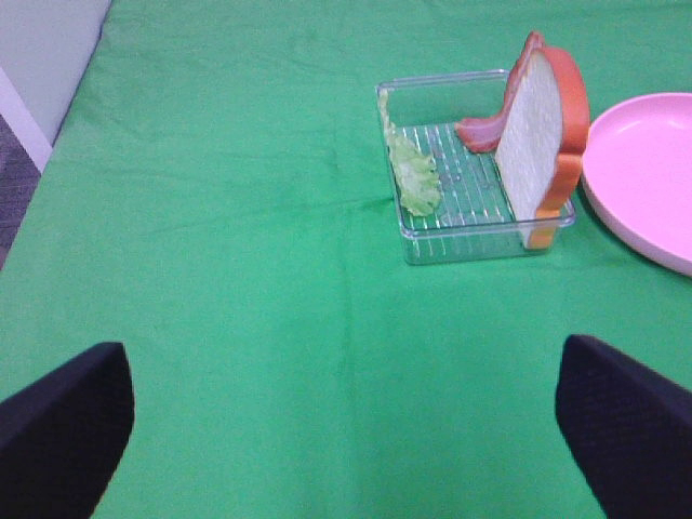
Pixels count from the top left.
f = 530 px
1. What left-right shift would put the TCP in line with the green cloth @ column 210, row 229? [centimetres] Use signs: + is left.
11.4
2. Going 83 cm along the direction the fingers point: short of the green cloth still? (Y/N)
N.
